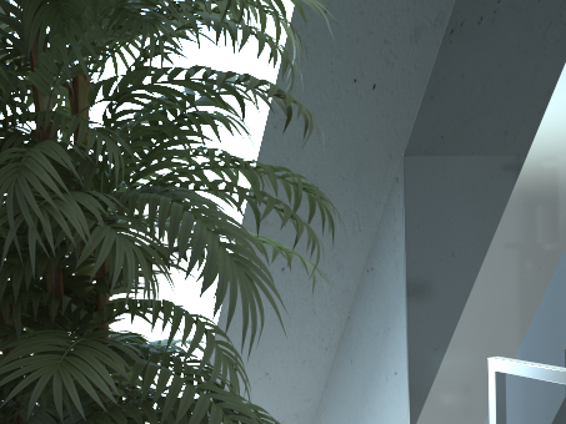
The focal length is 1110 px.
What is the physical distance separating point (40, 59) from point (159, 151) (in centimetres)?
24

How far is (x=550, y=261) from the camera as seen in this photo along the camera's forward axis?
253cm

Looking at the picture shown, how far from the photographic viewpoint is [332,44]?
111 inches

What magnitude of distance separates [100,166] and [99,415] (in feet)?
1.36

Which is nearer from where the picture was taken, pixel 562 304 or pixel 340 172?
pixel 562 304

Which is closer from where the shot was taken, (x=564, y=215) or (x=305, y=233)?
(x=564, y=215)

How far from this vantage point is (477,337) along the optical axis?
9.20ft

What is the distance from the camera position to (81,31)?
1.67m

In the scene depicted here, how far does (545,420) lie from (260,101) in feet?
3.59

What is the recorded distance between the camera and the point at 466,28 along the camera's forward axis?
2.82 metres

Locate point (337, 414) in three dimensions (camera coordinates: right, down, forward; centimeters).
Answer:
(18, 66, 354)

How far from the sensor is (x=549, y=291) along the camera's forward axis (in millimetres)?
2534

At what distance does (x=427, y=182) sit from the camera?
3.01 meters

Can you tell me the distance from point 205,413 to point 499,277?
1341mm

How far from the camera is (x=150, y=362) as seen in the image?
1.67 m

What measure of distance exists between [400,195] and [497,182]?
473mm

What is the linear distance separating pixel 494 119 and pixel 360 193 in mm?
561

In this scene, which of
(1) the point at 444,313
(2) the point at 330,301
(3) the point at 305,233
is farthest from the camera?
(2) the point at 330,301

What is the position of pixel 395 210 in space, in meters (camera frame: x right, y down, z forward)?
(0.32, -0.01, 3.17)

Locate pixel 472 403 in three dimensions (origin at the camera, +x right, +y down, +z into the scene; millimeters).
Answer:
(494, 498, 2830)

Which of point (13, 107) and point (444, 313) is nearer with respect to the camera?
point (13, 107)

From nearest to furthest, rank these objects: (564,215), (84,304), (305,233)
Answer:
1. (84,304)
2. (564,215)
3. (305,233)

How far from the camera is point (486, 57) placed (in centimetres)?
275
